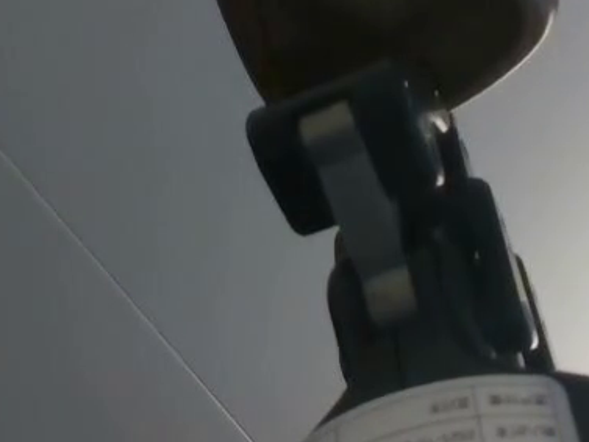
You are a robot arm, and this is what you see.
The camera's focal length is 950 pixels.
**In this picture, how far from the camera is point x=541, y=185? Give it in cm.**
150.3 centimetres

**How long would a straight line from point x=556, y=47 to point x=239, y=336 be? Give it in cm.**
68.1 centimetres

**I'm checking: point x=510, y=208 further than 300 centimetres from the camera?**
no

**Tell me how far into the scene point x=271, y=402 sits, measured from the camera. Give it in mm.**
1666 millimetres

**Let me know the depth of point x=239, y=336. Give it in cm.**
159.6 centimetres

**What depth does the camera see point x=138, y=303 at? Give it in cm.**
153.9 centimetres

